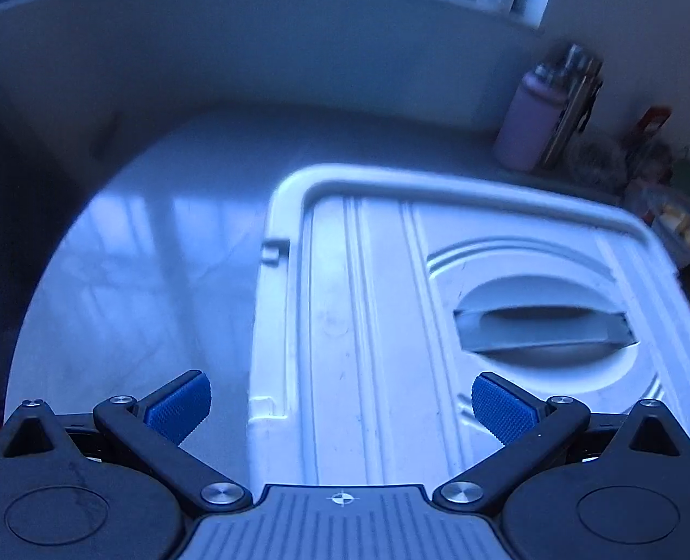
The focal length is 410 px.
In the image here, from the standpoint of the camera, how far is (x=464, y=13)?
1.703 ft

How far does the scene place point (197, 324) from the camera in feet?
1.211

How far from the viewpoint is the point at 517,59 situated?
1.871 ft

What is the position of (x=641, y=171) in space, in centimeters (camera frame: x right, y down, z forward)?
(59.2, -21.7, 63.5)

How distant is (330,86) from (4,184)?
2.083 feet

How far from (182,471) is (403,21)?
652mm

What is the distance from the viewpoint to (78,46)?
0.509m

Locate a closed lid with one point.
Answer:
[377,293]

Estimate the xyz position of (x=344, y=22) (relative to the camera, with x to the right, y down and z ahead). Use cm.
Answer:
(-0.1, -39.6, 53.8)

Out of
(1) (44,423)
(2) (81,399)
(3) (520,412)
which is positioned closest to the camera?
(1) (44,423)

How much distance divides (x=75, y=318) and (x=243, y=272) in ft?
0.611

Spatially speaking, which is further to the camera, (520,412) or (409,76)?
(409,76)

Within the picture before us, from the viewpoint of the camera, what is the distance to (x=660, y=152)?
61.2 centimetres

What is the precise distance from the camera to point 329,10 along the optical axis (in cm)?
52.2

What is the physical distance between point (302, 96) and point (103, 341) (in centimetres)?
50.2

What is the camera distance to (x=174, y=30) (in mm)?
524

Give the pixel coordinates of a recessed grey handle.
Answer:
[539,326]

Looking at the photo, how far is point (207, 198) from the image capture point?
18.91 inches
